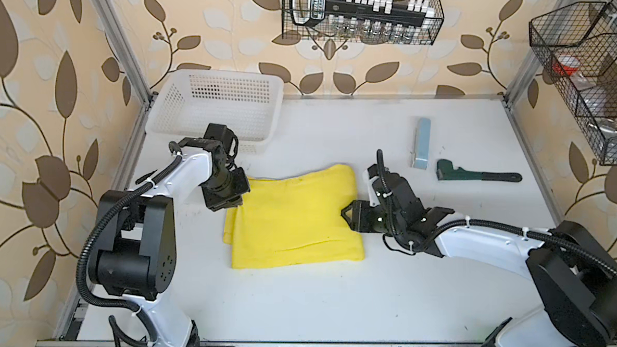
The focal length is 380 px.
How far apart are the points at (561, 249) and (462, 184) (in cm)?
55.3
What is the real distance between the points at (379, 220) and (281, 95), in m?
0.49
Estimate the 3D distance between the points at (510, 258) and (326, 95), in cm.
83.6
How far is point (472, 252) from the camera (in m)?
0.59
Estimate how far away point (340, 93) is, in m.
1.26
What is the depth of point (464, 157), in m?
1.07
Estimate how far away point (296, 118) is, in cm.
122.9
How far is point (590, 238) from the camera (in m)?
0.48
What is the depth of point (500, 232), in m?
0.54
